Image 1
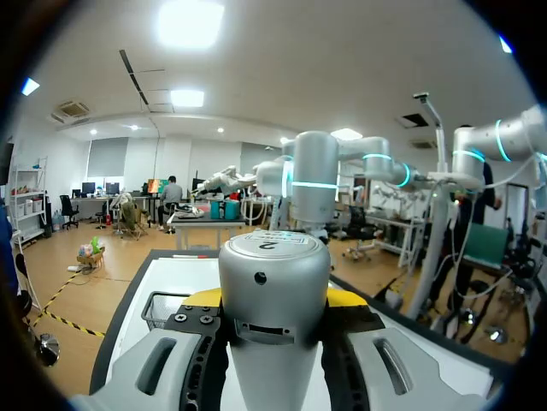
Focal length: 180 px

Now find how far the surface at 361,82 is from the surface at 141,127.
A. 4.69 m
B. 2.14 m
A
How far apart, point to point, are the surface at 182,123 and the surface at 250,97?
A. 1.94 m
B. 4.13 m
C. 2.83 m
A
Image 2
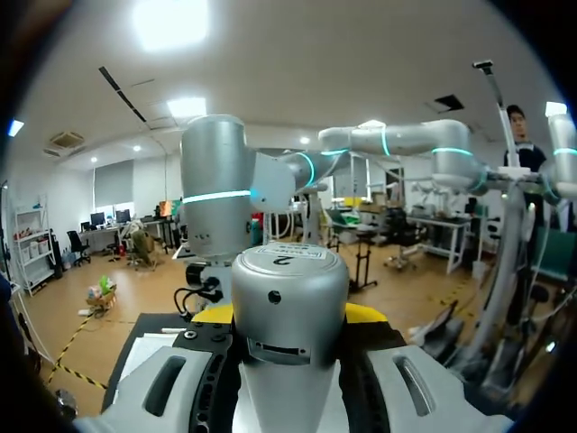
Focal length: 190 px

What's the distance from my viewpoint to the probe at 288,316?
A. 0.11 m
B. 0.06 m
B
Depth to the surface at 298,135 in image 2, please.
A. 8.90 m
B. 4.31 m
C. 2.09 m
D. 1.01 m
B
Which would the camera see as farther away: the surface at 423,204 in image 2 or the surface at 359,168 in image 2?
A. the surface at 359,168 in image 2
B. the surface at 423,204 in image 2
A
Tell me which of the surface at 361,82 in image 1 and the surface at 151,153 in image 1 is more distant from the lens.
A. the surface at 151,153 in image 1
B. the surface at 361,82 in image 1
A
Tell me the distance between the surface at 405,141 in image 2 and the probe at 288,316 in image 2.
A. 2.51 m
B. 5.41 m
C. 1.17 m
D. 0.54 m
D
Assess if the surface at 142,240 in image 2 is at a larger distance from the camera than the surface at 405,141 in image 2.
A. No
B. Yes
B
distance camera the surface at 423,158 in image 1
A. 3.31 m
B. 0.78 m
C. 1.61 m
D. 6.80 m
A
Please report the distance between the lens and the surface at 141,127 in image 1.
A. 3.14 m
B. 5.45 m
A
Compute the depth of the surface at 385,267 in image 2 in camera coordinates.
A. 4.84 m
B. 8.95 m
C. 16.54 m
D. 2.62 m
D
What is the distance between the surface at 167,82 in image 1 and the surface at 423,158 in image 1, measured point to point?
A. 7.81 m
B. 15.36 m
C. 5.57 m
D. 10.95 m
C
